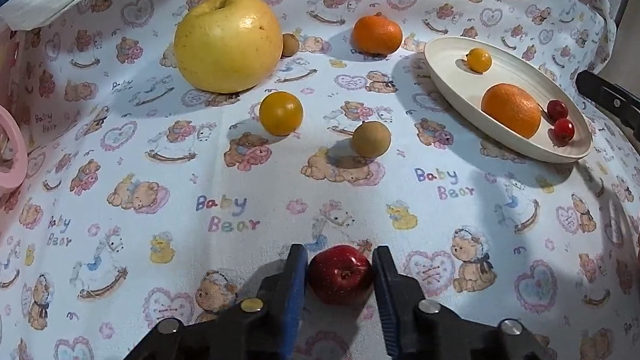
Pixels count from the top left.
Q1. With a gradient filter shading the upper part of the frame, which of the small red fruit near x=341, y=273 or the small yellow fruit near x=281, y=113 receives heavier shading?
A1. the small yellow fruit

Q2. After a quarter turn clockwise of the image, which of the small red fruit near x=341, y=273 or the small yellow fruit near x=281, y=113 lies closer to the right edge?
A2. the small yellow fruit

